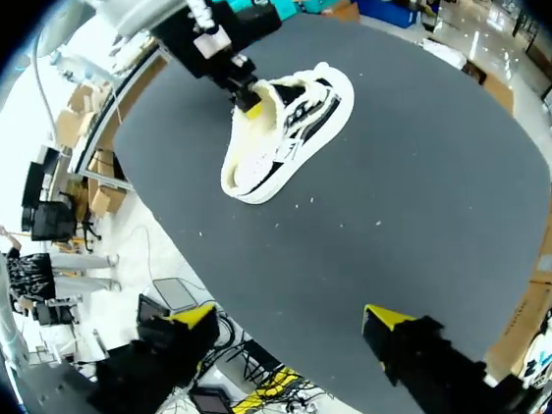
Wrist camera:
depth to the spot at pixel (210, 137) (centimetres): 37.4
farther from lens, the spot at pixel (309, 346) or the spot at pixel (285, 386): spot at pixel (285, 386)
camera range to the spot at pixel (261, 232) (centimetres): 29.7
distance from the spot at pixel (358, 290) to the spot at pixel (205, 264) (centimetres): 23.9
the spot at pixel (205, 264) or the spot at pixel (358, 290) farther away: spot at pixel (205, 264)
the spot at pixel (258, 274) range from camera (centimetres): 28.6
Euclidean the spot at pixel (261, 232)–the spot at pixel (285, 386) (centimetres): 112.5
